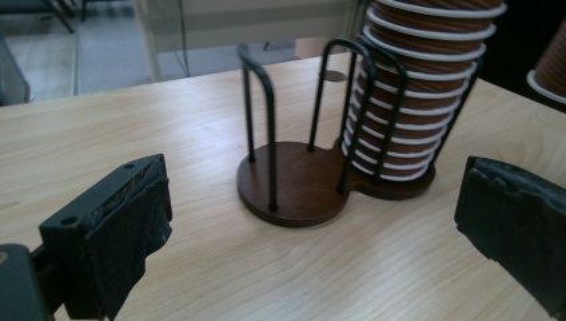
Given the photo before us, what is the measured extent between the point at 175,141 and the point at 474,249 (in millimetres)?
308

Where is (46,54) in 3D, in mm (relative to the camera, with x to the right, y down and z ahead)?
(-1723, -776, 2093)

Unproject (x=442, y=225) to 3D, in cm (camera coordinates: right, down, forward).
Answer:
(14.1, 5.7, 25.4)

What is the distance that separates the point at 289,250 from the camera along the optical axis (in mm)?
225

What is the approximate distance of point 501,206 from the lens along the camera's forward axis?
2.90 inches

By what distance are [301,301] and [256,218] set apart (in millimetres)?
78

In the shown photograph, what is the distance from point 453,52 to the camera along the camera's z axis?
19.4 centimetres

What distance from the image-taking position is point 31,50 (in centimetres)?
213.5

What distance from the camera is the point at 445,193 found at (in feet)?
0.94

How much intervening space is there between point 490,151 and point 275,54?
223.9 cm

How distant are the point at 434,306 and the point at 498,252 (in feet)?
0.49

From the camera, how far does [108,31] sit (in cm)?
257.7

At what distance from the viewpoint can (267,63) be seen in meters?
2.20

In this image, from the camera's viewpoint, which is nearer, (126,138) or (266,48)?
(126,138)

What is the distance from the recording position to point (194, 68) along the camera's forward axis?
2.04 metres

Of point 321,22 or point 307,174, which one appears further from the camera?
point 321,22

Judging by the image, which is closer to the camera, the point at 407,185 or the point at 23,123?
the point at 407,185
